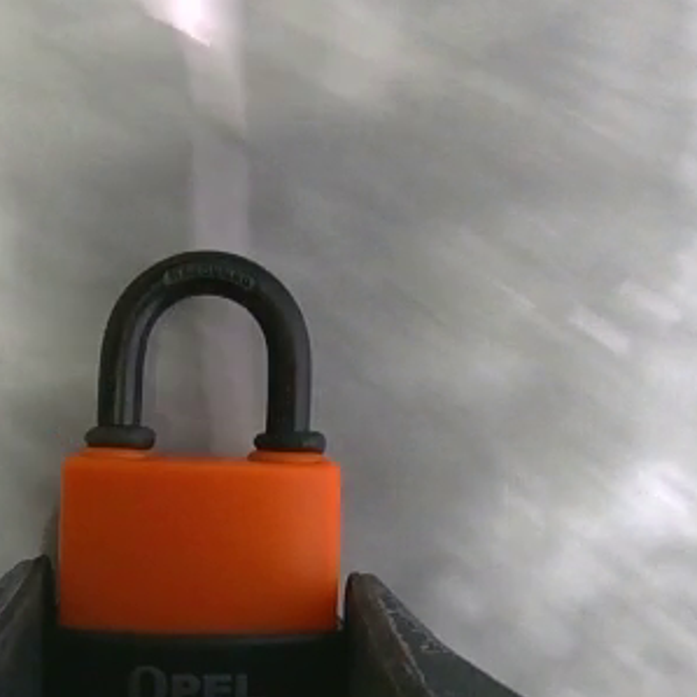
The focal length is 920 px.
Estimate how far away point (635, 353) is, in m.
0.17
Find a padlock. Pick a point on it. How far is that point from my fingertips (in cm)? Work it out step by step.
Where the fingertips would meet: pixel (207, 590), depth: about 14.9 cm
Padlock: pixel (196, 562), depth: about 12.9 cm
Forward = object depth - fingertip depth = 12.9 - 14.9 = -2.0 cm
Right of the fingertips: about -0.1 cm
Down from the fingertips: about -0.6 cm
Distance = sqrt(forward^2 + right^2 + down^2) = sqrt((-2.0)^2 + (-0.1)^2 + (-0.6)^2) = 2.1 cm
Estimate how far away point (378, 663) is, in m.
0.11
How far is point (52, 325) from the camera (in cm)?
14.6
